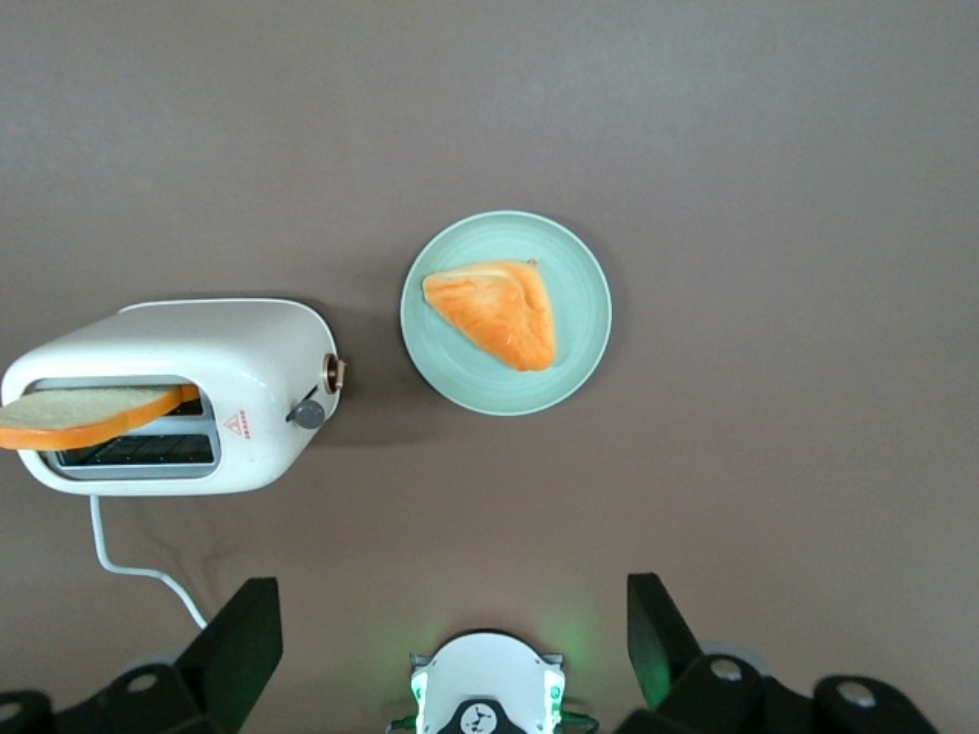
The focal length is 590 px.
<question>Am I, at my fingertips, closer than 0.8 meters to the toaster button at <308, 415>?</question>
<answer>yes</answer>
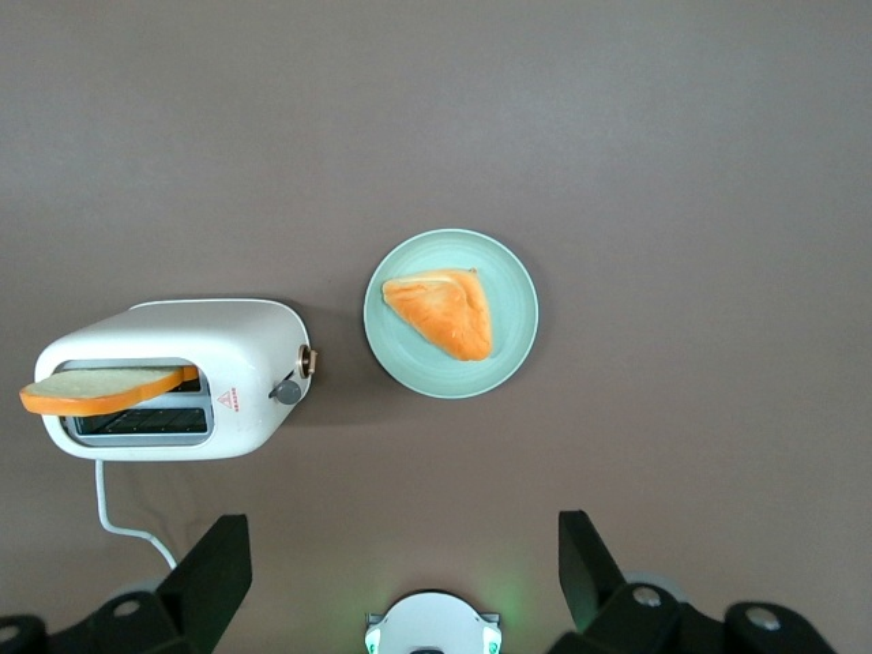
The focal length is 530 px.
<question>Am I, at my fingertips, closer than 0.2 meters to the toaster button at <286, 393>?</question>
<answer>no</answer>
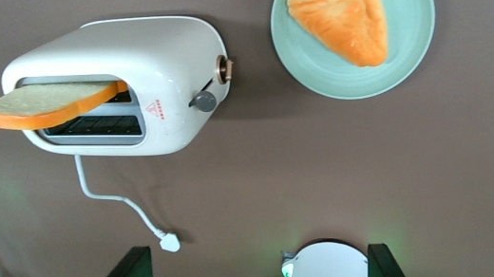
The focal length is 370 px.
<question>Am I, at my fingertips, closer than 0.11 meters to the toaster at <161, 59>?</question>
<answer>no</answer>
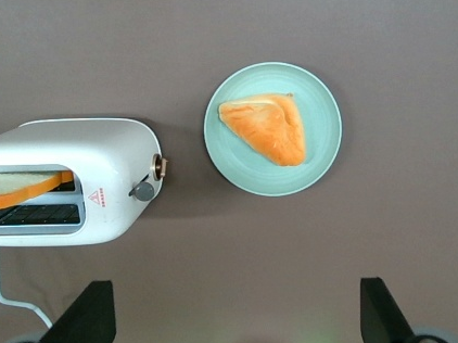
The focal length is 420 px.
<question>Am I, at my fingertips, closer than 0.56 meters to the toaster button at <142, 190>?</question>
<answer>yes</answer>
